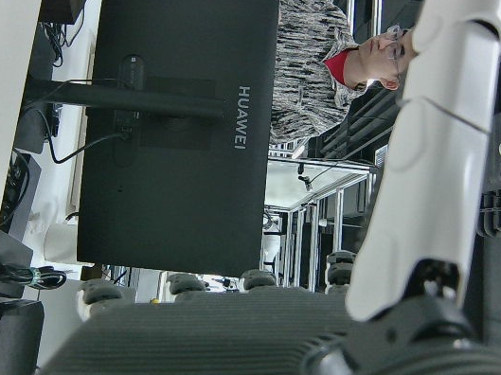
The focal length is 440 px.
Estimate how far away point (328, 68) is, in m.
1.52
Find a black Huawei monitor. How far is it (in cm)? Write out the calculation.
Position in the image: (172, 189)
Edge pixels: (87, 111), (269, 125)
Size in the image = √((269 − 87)² + (125 − 111)²) = 183 px
Physical size ≈ 31.5 cm
Distance = focal length × physical size / size in the image = 440 × 31.5 / 183 = 75.7 cm
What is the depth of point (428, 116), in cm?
9.1
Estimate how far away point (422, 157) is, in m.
0.09
